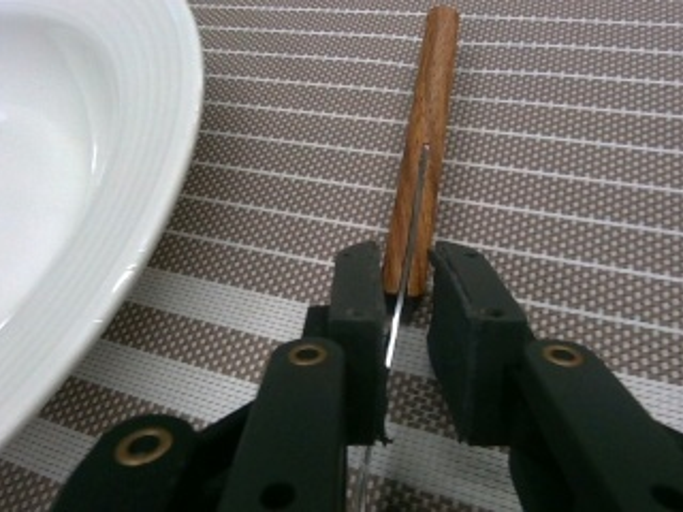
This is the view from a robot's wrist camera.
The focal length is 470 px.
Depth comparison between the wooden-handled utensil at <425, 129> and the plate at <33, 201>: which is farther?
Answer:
the plate
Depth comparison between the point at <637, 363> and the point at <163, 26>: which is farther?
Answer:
the point at <163, 26>
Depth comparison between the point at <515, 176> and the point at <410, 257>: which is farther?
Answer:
the point at <515, 176>
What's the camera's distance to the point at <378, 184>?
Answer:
about 13.3 cm
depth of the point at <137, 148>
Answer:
about 11.6 cm
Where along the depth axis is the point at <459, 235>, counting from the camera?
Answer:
about 11.7 cm
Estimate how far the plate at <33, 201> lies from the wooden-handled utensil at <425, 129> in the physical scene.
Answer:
about 12.3 cm
